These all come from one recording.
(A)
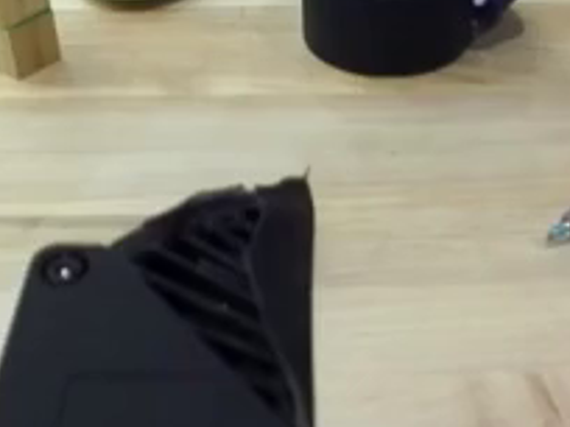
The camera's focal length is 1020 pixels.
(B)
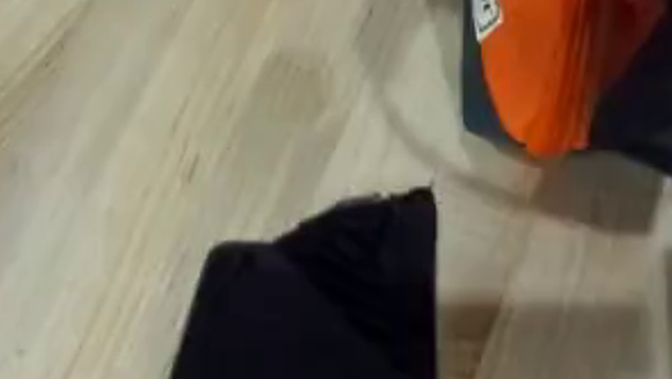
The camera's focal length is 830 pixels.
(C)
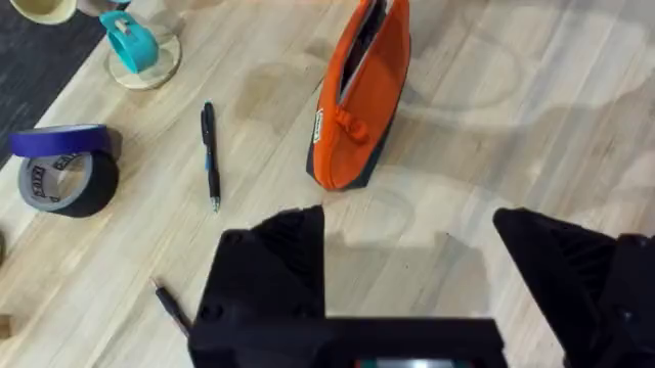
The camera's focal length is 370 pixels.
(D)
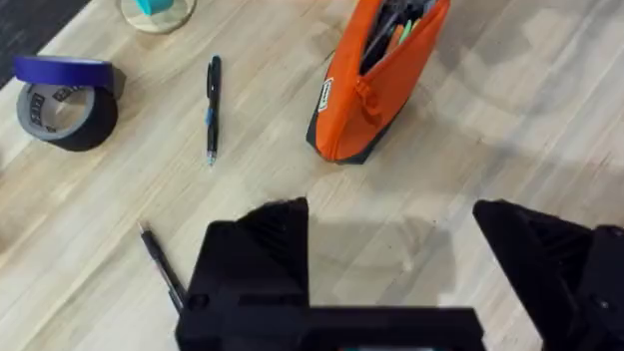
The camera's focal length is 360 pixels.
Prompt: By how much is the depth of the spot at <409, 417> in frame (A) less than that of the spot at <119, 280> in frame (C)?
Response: 8.2 cm

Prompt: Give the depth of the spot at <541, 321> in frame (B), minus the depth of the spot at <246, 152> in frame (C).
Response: -13.1 cm

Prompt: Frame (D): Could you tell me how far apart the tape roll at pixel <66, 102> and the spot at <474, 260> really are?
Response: 53.6 cm

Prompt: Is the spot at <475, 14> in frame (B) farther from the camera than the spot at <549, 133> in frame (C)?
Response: no

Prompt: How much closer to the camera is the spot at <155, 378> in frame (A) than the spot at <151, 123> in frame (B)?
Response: 26.2 cm

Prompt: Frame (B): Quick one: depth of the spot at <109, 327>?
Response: 36.1 cm

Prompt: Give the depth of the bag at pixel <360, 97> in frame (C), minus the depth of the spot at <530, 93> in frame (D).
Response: -7.1 cm

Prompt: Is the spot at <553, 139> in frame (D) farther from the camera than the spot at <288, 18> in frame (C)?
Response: no

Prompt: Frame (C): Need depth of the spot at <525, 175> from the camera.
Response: 42.5 cm

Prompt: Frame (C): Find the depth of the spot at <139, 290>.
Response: 43.8 cm

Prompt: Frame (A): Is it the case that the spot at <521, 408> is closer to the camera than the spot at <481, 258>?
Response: yes

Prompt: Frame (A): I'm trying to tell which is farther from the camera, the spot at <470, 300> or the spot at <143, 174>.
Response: the spot at <143, 174>

